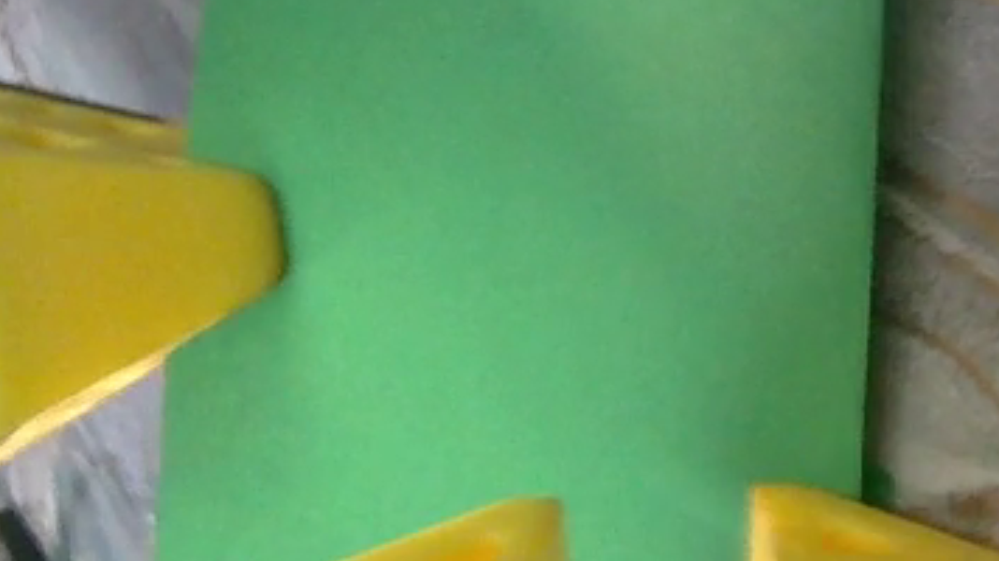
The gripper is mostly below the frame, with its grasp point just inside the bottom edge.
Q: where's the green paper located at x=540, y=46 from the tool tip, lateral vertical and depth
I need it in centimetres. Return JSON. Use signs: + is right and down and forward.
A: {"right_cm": -1.1, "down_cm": -3.3, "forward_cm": 3.3}
